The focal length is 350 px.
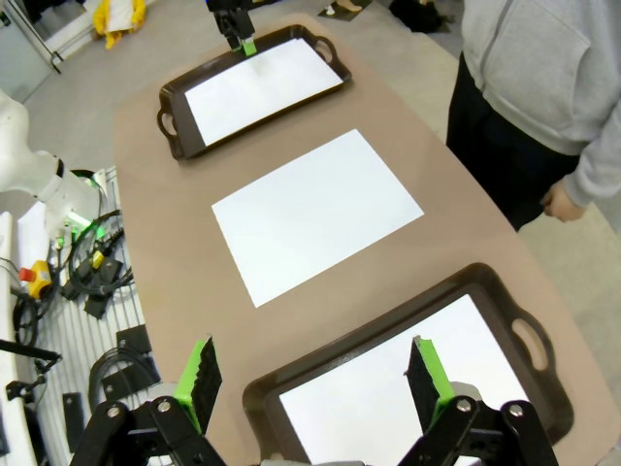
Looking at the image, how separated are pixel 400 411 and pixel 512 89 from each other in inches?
18.09

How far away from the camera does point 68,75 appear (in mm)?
2625

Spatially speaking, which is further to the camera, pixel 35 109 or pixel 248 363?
pixel 35 109

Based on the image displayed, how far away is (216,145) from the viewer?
58.6 centimetres

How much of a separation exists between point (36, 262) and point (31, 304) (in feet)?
0.325

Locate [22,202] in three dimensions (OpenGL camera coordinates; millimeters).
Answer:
(-1921, 284, -1881)

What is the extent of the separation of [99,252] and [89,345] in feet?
0.597

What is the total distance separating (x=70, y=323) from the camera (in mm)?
621

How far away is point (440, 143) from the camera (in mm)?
495

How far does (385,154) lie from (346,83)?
0.173 metres

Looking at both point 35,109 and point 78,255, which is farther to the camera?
point 35,109

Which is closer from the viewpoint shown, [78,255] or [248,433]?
[248,433]

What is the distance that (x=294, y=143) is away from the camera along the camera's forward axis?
552 mm

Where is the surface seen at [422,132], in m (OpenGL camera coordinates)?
(0.185, 0.171, -0.507)

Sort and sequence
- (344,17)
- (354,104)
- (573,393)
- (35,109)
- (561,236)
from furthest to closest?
(35,109) > (344,17) > (561,236) > (354,104) > (573,393)

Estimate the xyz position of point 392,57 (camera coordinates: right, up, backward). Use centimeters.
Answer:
(47.6, 98.3, -165.7)

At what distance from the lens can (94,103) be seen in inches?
84.43

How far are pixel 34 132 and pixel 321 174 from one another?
3.161 m

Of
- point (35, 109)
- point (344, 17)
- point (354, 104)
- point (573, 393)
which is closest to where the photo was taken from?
point (573, 393)

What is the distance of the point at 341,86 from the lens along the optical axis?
1.847 feet

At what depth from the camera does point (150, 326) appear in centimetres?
48.6

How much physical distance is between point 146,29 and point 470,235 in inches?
120.22

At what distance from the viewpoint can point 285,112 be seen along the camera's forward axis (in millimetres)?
577
